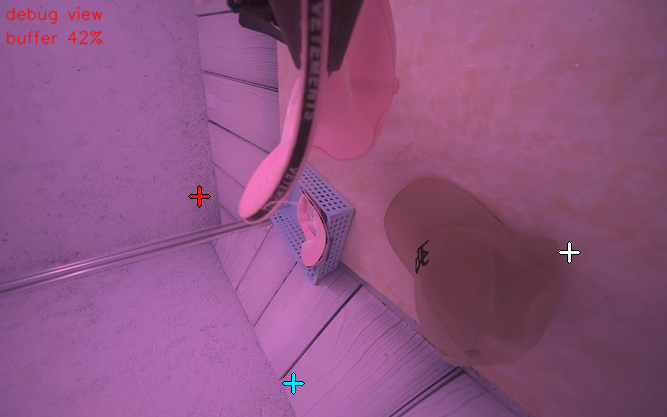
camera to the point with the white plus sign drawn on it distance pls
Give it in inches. 9.9 inches
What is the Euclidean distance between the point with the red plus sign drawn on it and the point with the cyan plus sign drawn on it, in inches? 22.6 inches
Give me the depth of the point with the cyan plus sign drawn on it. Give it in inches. 14.9 inches
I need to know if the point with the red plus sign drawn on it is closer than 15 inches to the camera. Nope
